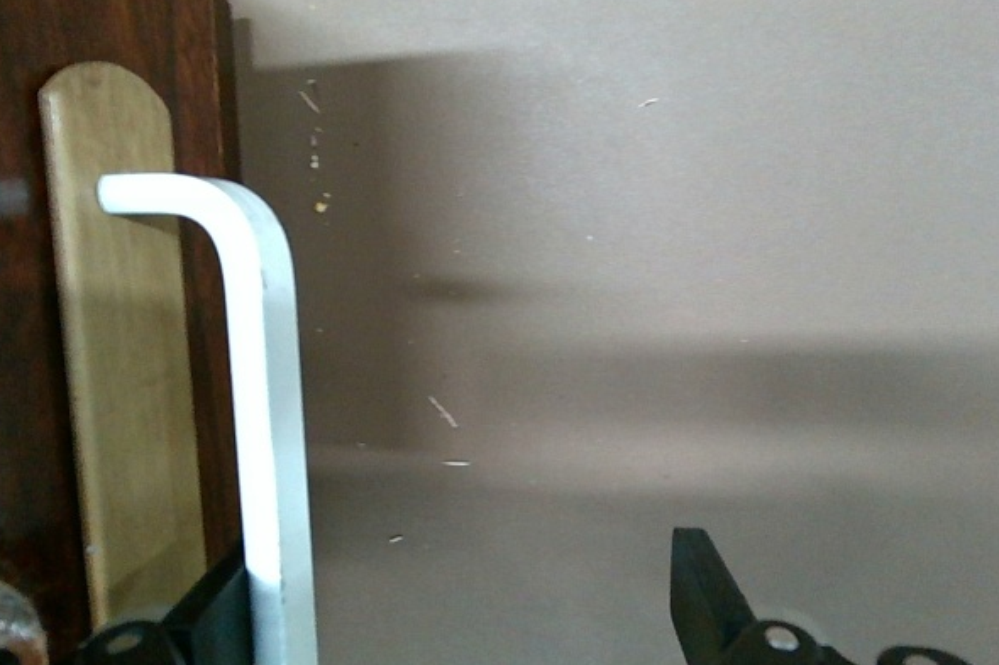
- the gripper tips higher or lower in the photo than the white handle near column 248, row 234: Lower
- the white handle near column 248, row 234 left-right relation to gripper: Left
